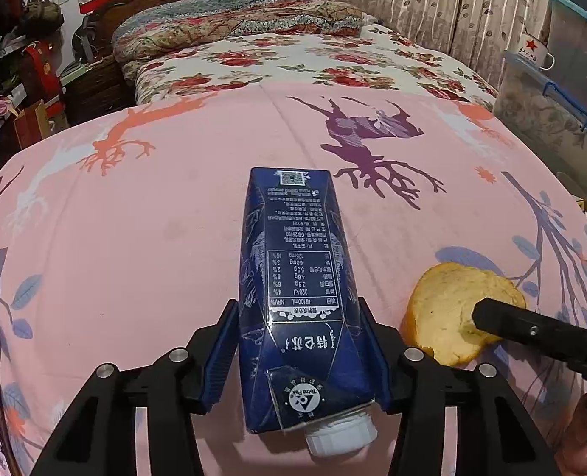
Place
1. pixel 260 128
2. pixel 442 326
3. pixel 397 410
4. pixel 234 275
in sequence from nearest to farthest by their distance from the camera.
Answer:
pixel 397 410, pixel 442 326, pixel 234 275, pixel 260 128

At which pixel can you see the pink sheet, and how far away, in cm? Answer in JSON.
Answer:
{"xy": [134, 234], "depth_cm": 16.5}

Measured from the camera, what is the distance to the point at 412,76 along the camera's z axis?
69.5 centimetres

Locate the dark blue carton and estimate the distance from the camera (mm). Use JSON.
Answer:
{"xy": [300, 298], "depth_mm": 91}

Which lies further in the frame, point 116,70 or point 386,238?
point 116,70

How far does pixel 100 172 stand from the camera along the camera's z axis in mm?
210

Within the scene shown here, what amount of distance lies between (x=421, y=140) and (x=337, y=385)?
306 mm

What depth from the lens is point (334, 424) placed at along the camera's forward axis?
7.0 centimetres

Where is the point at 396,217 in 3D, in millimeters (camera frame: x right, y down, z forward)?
(79, -16, 190)

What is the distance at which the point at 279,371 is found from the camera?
0.248ft

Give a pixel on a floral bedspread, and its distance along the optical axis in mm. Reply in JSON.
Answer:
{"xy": [304, 65], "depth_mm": 657}

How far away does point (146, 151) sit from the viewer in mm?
231

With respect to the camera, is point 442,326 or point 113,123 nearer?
point 442,326

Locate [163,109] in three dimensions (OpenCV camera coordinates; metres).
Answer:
(-0.188, -0.186, 0.308)

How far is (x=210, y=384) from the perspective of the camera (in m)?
0.067

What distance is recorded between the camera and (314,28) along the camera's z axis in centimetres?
106.0

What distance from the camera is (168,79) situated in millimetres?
578

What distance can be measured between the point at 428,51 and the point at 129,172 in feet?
4.910

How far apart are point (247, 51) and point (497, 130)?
0.839 m

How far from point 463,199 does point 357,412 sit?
0.226 metres
